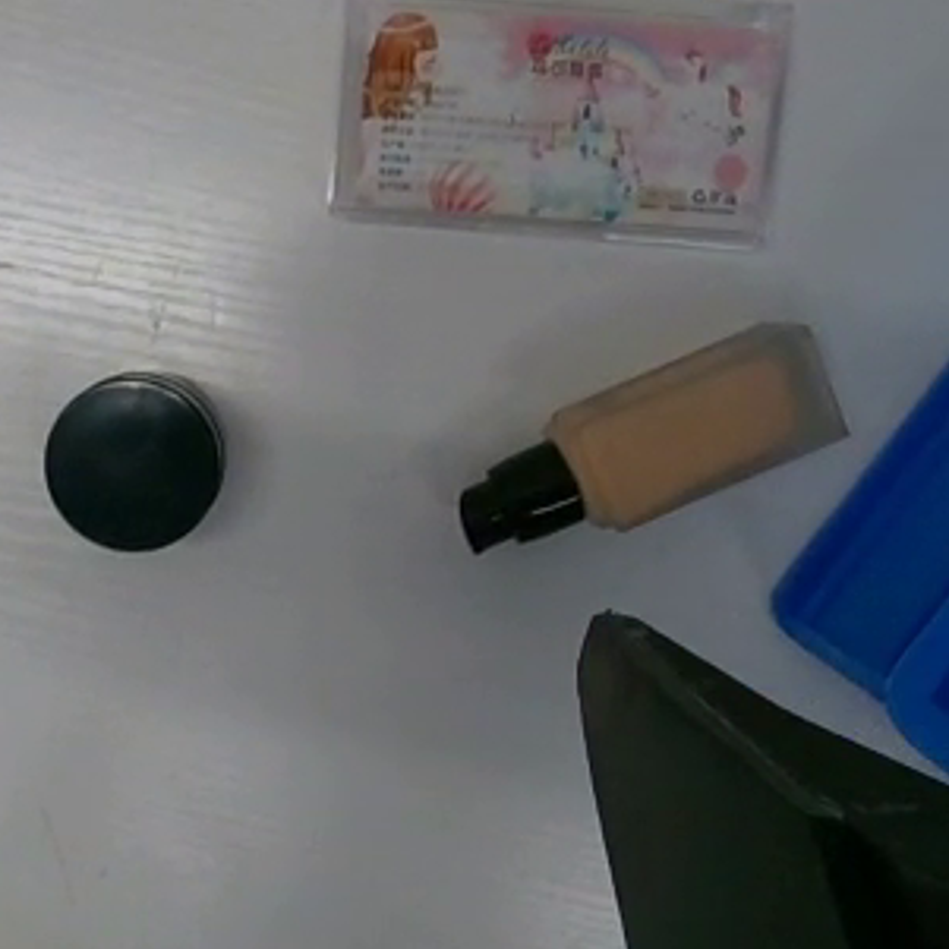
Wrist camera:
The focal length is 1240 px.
Does the black round pot located at x=133, y=461 stretch wider than 0.02 m?
Options: Yes | No
Yes
Along the viewing direction, how far away is the pinkish flat packet located at x=559, y=105?
Options: 0.672 m | 0.330 m | 0.959 m | 0.471 m
0.330 m
How far does the camera sit from the black round pot located at x=133, y=461?
Options: 0.314 m | 1.507 m | 0.688 m
0.314 m
